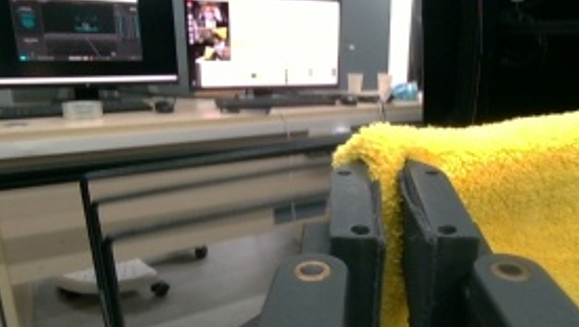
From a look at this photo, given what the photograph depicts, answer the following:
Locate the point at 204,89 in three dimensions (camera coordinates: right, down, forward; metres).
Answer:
(-0.315, -0.280, 1.772)

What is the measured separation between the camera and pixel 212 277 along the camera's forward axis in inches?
76.66

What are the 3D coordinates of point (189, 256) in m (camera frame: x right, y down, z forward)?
(-0.448, 0.428, 2.128)

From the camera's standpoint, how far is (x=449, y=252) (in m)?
0.071

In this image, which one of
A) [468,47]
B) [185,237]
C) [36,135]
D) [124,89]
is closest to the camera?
[36,135]

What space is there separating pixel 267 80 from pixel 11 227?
3.240 ft

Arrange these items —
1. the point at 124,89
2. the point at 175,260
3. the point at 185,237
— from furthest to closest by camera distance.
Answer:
the point at 175,260
the point at 124,89
the point at 185,237

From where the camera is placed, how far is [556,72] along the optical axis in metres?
1.379

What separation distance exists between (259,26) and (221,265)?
1025mm

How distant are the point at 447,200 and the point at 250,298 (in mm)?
1780

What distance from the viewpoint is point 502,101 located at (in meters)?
1.502

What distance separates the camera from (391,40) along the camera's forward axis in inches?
222.38

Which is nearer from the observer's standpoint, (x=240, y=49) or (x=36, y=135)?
(x=36, y=135)

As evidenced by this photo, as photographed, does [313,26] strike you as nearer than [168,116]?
No

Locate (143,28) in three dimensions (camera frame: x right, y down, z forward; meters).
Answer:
(-0.505, -0.474, 1.668)

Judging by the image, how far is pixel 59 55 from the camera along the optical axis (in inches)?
62.28

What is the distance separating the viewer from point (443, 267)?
72mm

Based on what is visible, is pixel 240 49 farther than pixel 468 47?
Yes

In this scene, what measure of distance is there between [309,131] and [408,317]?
58.36 inches

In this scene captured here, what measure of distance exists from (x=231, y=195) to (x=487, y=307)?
4.806 feet

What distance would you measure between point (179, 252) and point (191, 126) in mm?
954

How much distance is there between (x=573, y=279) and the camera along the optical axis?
120mm

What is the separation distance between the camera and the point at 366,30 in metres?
5.456
